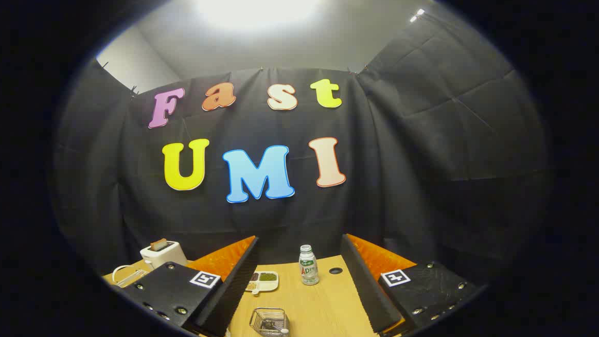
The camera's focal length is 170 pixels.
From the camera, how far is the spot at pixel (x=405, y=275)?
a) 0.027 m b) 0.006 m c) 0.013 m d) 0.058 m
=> d)
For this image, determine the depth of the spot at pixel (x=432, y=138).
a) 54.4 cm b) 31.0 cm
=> a)
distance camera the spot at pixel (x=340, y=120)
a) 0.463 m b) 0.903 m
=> b)
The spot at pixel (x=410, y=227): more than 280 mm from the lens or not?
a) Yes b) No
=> a)
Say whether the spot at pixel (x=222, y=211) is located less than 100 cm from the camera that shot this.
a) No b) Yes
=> b)
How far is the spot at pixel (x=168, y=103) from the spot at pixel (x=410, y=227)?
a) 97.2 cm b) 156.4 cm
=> b)
